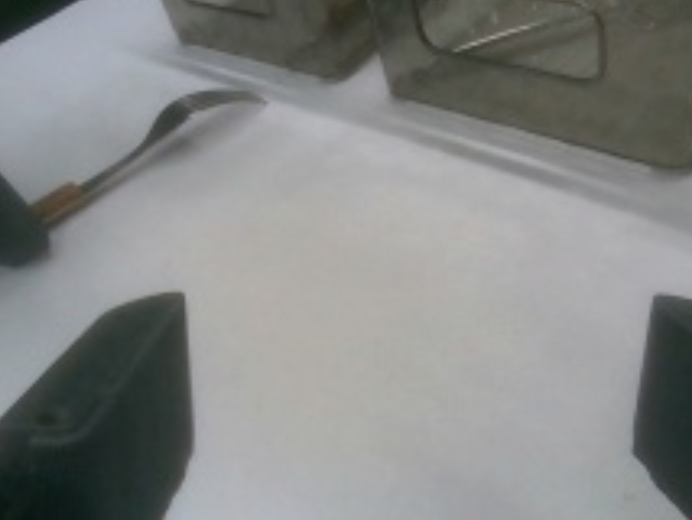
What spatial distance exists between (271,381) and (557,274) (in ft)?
0.34

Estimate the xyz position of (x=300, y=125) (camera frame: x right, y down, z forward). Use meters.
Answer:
(-0.022, -0.065, 0.347)

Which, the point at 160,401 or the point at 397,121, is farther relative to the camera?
the point at 397,121

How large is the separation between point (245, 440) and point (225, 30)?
268 mm

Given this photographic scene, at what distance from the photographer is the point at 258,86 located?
0.39 meters

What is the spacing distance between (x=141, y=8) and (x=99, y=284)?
29.1 cm

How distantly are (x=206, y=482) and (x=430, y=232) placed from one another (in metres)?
0.12

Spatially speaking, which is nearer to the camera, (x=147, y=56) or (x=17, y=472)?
(x=17, y=472)

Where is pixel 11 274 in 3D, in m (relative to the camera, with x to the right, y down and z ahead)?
(-0.149, 0.007, 0.315)

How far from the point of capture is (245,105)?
374mm

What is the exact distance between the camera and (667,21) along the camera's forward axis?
0.22m

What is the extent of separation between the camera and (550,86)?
271 mm

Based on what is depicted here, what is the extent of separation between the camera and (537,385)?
21.0 centimetres

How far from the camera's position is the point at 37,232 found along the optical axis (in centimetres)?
31.4

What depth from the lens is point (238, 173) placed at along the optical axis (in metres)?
0.33

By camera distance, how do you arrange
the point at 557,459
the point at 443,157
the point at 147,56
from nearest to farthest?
the point at 557,459
the point at 443,157
the point at 147,56

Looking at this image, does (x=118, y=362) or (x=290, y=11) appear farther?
(x=290, y=11)

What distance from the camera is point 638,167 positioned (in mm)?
267

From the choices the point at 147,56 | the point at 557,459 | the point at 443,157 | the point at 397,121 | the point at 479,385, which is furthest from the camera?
the point at 147,56

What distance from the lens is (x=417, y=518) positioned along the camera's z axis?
0.19 metres

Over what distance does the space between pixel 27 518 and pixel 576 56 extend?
0.24 metres

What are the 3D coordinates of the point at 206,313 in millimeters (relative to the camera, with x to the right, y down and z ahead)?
(-53, 20, 267)

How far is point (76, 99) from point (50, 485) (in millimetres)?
408
